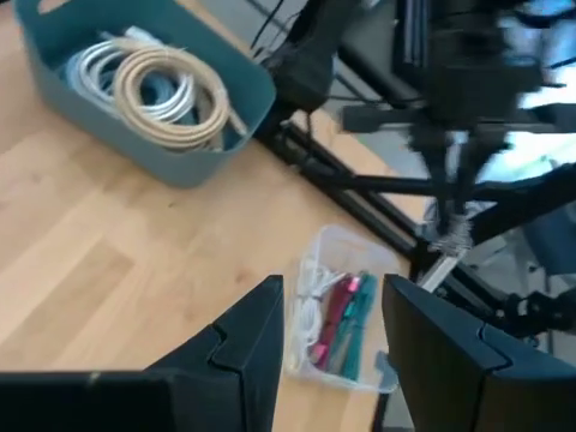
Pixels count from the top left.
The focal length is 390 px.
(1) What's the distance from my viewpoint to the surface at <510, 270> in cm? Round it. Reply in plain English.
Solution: Looking through the camera, the surface at <510, 270> is about 230 centimetres away.
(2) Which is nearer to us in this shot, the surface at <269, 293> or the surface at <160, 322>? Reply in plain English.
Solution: Looking at the surface at <269, 293> and the surface at <160, 322>, what sits nearer the lens is the surface at <269, 293>.
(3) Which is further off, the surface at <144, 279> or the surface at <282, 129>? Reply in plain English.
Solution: Of the pair the surface at <144, 279> and the surface at <282, 129>, the one farther out is the surface at <282, 129>.
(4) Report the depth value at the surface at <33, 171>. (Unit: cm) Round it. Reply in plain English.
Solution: The distance from the camera to the surface at <33, 171> comes out to 45 centimetres.
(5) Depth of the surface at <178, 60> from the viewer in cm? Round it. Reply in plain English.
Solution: Measured from the camera, the surface at <178, 60> is 50 centimetres away.
